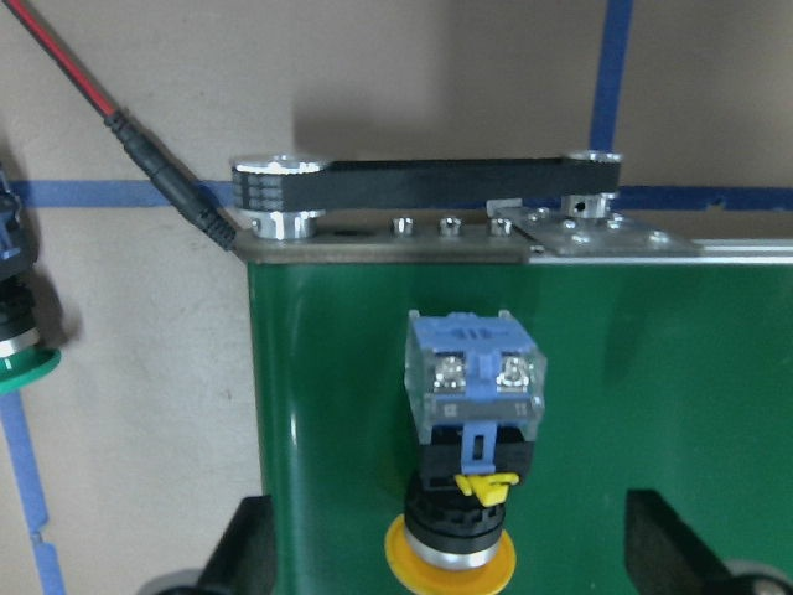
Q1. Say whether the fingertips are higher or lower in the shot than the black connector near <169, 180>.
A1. Lower

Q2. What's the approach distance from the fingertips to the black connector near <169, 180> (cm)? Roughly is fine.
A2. 6 centimetres

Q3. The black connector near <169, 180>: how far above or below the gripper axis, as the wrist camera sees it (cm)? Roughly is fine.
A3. Up by 9 centimetres

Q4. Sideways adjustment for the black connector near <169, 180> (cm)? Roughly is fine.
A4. Left by 10 centimetres

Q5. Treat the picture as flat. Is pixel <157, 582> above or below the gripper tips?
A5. Below

